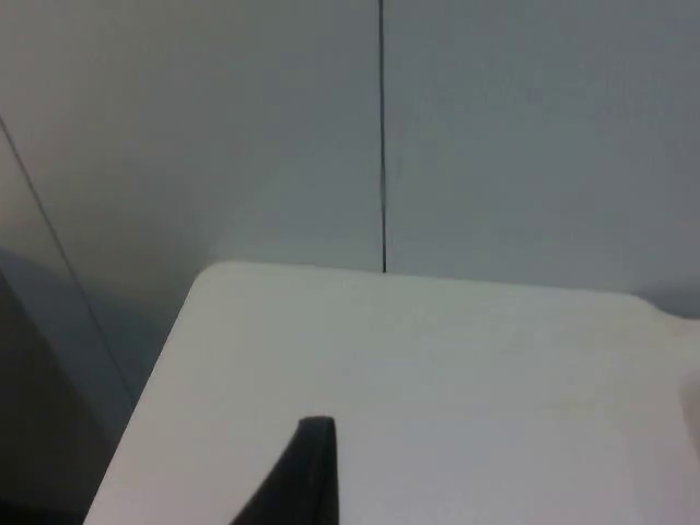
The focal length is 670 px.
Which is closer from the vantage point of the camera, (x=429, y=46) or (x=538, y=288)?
(x=429, y=46)

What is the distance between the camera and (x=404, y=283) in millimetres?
741

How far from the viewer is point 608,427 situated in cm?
60.3

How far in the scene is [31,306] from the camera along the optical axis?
89.1 centimetres

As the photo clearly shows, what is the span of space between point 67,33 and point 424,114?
0.324 meters

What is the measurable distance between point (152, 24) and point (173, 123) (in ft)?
0.321

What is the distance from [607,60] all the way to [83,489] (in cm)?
107.1

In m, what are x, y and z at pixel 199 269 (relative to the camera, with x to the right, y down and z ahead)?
(-0.183, -0.006, 0.793)

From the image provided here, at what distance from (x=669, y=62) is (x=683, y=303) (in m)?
0.291

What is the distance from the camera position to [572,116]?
0.583 metres

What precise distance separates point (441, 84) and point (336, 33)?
9.9 cm

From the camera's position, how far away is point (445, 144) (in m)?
0.622

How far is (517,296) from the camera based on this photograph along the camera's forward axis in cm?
72.3

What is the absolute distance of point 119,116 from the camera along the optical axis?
65.3cm

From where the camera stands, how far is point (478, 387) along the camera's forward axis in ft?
2.085

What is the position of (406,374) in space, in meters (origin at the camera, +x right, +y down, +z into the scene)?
(0.050, 0.097, 0.648)

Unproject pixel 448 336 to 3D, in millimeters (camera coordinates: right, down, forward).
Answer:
(97, 63, 683)

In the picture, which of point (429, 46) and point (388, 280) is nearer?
point (429, 46)

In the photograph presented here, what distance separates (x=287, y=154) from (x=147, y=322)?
35.3cm

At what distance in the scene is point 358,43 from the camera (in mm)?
563
